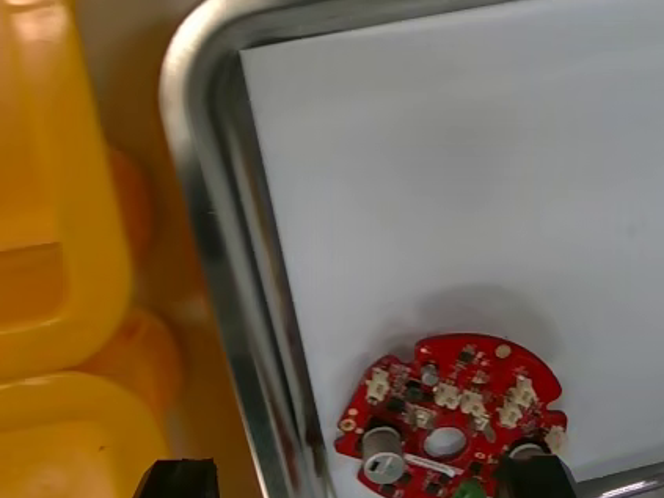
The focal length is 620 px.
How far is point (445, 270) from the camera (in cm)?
24.6
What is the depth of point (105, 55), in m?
0.215
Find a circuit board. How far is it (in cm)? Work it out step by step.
Location: (449, 412)
Edges: (369, 489), (528, 351)
Apparent size = √((528 − 369)² + (489 − 351)²) = 211 px
Actual size ≈ 9.0 cm
Depth = focal length × actual size ÷ apparent size = 620 × 9.0 ÷ 211 = 26.4 cm
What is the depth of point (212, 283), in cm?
20.6
